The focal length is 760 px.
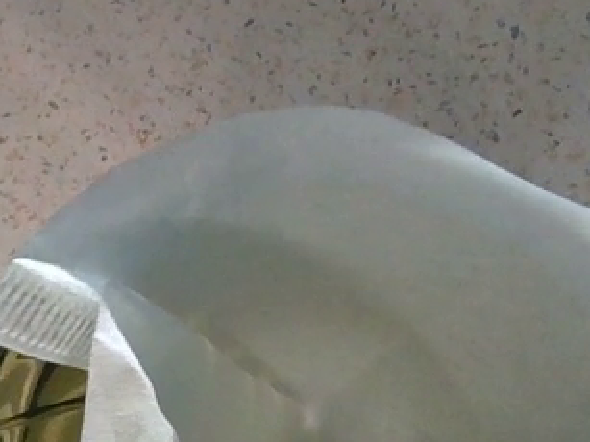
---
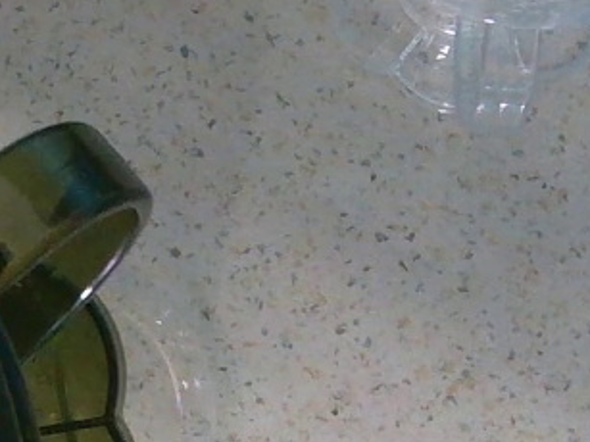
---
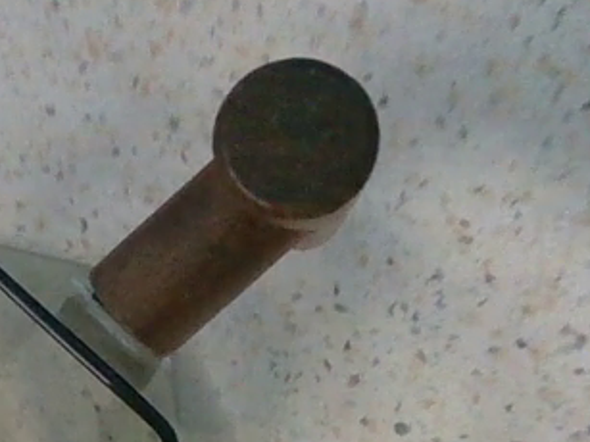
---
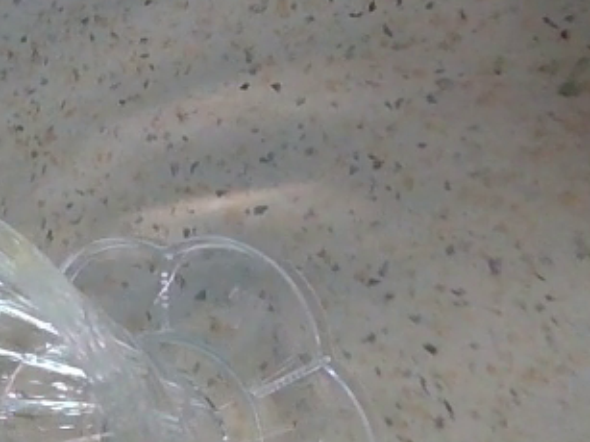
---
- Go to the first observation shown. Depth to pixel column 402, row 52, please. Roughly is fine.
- 29 cm
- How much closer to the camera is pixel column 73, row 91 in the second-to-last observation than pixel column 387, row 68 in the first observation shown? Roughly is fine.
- 8 cm
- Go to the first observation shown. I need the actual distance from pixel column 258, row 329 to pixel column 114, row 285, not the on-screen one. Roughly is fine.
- 3 cm
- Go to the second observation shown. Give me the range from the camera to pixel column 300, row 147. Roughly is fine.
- 27 cm
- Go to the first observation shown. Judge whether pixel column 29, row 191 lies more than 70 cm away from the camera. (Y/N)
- N
